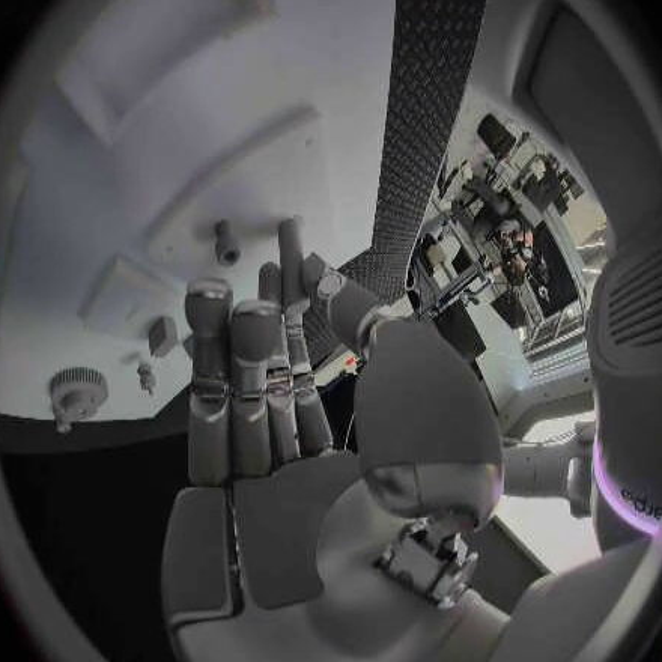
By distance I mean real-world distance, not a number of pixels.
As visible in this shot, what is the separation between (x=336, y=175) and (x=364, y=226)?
7.9 cm

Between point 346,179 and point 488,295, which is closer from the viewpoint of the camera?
point 346,179

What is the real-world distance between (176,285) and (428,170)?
0.251m

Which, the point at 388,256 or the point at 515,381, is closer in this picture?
the point at 388,256

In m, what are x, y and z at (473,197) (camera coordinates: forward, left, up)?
(1.902, -1.747, 1.335)

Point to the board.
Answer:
(146, 142)

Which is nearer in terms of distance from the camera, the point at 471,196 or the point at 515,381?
the point at 471,196

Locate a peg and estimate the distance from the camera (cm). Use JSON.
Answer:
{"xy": [226, 244], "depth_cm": 9.4}

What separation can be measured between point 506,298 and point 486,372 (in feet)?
4.278

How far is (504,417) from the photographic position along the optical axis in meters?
2.775

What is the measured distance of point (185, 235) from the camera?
0.094 m

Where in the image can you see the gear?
(77, 391)

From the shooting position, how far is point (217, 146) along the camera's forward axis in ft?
0.236

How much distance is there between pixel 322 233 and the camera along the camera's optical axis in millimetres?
176

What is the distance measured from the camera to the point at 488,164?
1.634 meters

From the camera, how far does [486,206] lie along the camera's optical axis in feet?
5.727

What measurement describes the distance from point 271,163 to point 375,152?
82 millimetres

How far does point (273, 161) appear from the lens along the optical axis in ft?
0.310

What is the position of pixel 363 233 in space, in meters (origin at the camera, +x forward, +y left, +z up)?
(0.213, -0.036, 0.087)

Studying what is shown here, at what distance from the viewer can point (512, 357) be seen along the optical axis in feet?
8.749
